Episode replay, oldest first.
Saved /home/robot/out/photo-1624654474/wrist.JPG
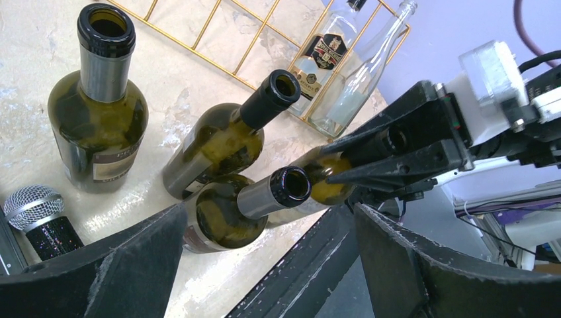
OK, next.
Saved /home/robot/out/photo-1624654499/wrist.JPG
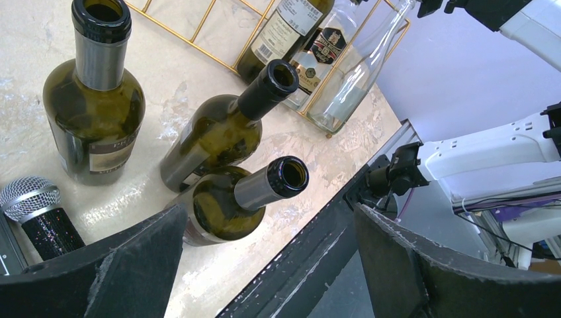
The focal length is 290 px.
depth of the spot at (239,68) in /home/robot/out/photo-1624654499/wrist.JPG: 21.3 inches
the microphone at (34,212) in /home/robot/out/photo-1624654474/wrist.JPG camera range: 11.9 inches
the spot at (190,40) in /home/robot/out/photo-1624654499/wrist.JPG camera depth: 19.7 inches
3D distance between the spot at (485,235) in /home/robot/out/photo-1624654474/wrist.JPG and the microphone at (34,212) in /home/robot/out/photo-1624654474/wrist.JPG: 42.3 inches
